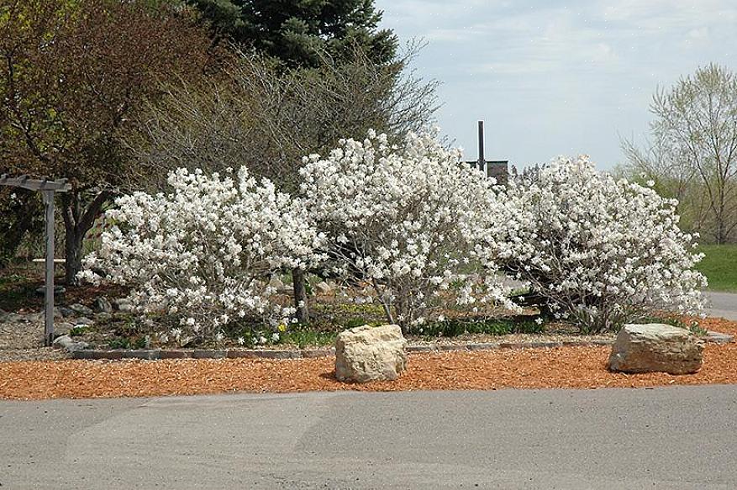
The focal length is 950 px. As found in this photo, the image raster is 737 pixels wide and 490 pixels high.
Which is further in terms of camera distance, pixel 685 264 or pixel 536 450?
pixel 685 264

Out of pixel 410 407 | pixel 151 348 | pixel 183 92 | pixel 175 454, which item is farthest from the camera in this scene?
pixel 183 92

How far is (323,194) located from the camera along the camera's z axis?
12.7 metres

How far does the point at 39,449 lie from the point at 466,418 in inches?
130

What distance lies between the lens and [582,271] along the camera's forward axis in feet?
42.6

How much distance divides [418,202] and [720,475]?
7.18 metres

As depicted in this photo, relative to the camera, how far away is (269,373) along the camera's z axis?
32.7 feet

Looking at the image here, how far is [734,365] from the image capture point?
1052 cm

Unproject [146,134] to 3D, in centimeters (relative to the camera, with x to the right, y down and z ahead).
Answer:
(-386, -191, 1658)

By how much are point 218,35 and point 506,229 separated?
1194cm

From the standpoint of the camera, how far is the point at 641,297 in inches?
527

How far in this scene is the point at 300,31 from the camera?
2494cm

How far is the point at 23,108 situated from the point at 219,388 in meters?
10.1

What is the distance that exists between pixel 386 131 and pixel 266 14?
39.2 ft

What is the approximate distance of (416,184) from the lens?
41.1ft

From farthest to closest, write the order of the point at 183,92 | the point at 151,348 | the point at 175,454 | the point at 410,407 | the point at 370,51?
the point at 370,51, the point at 183,92, the point at 151,348, the point at 410,407, the point at 175,454

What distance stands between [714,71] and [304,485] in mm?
34550

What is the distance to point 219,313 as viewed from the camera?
1210cm

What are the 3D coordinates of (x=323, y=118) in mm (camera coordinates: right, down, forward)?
(-692, -1958, 14812)

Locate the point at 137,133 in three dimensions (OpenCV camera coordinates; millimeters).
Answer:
(-4028, -1948, 16625)

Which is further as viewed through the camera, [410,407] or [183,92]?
[183,92]

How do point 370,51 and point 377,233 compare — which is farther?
point 370,51

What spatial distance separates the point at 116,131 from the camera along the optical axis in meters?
17.0
